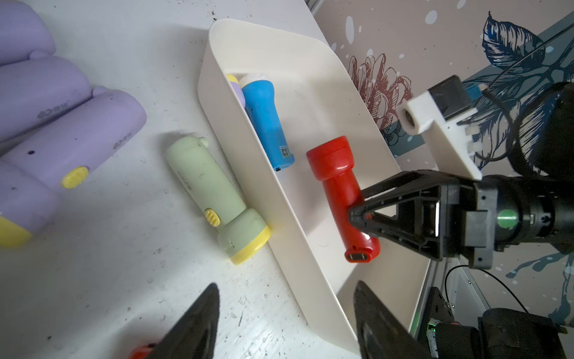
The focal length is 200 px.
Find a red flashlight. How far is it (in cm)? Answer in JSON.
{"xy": [331, 161], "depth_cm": 19.5}
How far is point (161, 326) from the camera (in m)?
0.157
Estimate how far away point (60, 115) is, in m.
0.152
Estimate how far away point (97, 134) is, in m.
0.148
